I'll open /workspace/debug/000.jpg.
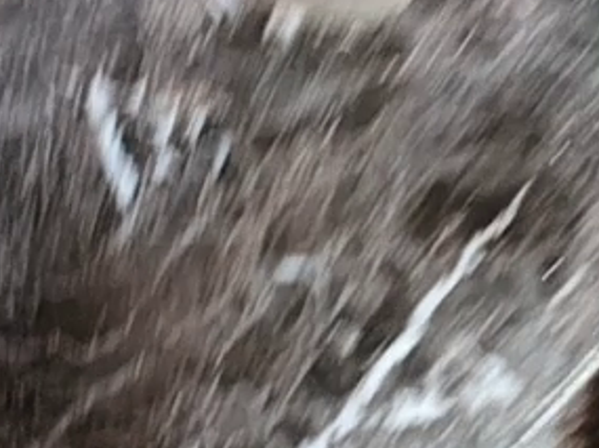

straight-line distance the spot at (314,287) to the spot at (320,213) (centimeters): 2.3
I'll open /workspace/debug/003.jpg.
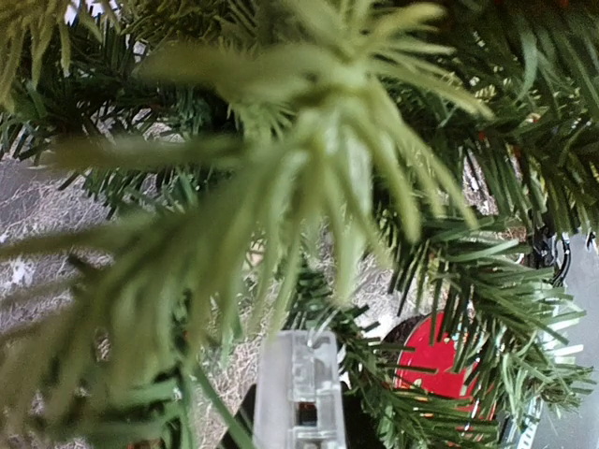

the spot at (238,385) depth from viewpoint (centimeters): 21.9
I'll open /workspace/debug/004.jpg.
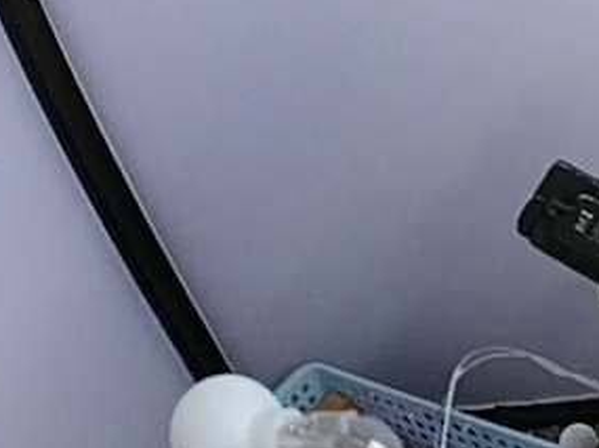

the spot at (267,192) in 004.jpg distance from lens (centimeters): 65.3
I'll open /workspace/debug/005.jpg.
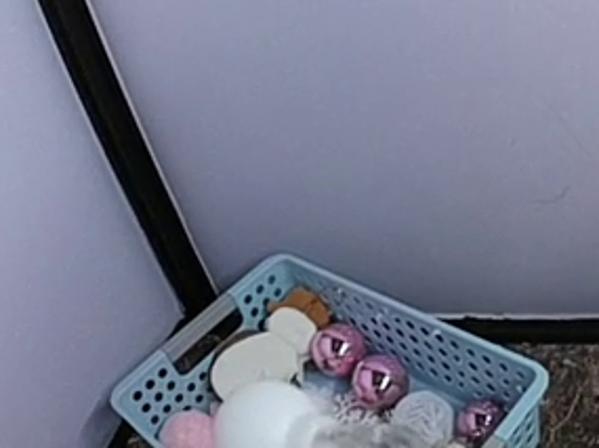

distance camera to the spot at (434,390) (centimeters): 58.1
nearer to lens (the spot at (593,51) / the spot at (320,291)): spot at (593,51)
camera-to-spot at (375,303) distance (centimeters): 57.9
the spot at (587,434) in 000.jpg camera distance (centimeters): 21.8
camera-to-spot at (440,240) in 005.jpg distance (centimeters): 66.2
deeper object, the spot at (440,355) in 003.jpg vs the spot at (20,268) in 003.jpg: spot at (440,355) in 003.jpg
